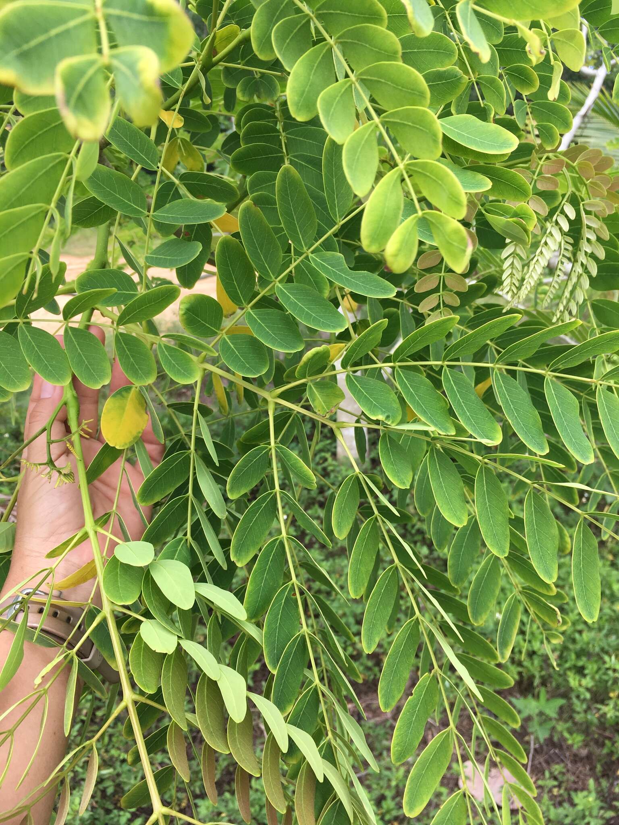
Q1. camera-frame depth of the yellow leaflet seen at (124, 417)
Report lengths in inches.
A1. approx. 19.0 inches

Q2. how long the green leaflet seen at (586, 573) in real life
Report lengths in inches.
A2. approx. 2.2 inches

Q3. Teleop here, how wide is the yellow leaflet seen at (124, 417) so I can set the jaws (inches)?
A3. approx. 1.0 inches

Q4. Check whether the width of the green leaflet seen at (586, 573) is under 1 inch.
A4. yes

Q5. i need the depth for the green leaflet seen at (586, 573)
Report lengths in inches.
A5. approx. 18.9 inches

